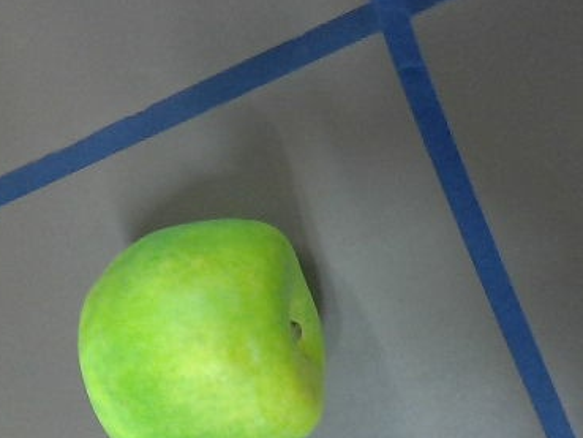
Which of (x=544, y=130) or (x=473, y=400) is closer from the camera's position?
(x=544, y=130)

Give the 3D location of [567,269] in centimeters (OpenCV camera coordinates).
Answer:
(9.8, 1.8, 25.3)

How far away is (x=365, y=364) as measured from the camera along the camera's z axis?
0.892 ft

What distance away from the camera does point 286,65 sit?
255 millimetres

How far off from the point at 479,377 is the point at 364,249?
6.5cm

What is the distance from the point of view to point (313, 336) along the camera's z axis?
25.1 centimetres

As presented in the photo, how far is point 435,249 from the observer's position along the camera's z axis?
25.9cm

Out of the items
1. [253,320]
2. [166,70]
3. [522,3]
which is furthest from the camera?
[166,70]

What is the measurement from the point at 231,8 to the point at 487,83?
0.090 metres

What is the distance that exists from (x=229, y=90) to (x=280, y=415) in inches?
4.45

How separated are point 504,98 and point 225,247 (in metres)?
0.106

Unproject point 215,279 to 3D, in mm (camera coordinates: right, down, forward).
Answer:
(-22, 18, 215)

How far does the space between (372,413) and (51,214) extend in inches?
5.60

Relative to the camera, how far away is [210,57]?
25.9 cm

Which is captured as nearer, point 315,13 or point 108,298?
point 108,298

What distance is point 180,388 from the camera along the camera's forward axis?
210mm

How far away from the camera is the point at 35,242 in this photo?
0.282 meters

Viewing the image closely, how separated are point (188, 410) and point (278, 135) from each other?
0.331 ft

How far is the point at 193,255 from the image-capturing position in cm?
21.9

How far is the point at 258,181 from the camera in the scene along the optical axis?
0.867 feet

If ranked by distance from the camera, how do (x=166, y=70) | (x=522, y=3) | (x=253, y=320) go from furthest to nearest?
(x=166, y=70) > (x=522, y=3) > (x=253, y=320)

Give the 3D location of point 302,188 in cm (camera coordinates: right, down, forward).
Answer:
(0.4, -1.1, 26.2)

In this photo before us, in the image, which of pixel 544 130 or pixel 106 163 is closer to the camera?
pixel 544 130
